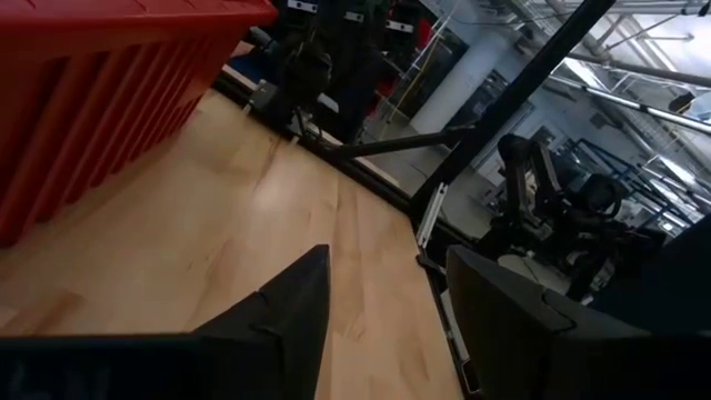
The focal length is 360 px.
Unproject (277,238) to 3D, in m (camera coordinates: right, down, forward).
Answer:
(-0.102, 0.044, 0.452)

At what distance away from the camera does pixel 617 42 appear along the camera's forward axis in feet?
14.635

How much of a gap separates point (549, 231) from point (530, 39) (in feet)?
18.078

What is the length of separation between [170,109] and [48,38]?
269 mm

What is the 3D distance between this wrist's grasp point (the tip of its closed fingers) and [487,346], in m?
0.037

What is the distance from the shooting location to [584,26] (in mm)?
653

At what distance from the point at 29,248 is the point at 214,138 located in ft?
1.023

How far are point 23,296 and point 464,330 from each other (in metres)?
0.288

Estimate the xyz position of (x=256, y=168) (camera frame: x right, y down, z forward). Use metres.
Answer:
(-0.156, -0.053, 0.549)

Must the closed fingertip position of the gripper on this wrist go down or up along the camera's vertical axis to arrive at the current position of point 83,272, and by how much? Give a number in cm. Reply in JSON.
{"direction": "down", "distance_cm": 3.4}

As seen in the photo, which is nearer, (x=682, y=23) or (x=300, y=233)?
(x=300, y=233)

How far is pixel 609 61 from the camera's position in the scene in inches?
183.07

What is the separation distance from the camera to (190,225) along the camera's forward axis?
37.4 centimetres

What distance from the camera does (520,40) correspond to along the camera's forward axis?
526.2cm

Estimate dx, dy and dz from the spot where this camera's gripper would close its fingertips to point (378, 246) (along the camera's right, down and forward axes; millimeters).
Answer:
(24, 54, 505)

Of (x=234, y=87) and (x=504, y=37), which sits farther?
(x=504, y=37)

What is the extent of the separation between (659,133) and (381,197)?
570.3 centimetres

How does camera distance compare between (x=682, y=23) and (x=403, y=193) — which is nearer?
(x=403, y=193)

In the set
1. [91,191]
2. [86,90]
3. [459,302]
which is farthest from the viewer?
[91,191]

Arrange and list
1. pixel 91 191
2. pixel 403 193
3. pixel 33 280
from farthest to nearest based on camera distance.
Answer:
pixel 403 193 → pixel 91 191 → pixel 33 280

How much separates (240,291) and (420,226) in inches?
19.75

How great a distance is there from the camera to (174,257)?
0.332 meters

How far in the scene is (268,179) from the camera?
0.550 metres

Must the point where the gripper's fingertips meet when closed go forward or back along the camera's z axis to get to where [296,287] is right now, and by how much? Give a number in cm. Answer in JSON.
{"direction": "back", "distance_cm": 3.3}

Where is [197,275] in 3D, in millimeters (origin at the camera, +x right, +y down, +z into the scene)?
(-150, 67, 333)

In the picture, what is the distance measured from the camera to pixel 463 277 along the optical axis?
9.1 centimetres

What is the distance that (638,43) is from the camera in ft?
13.832
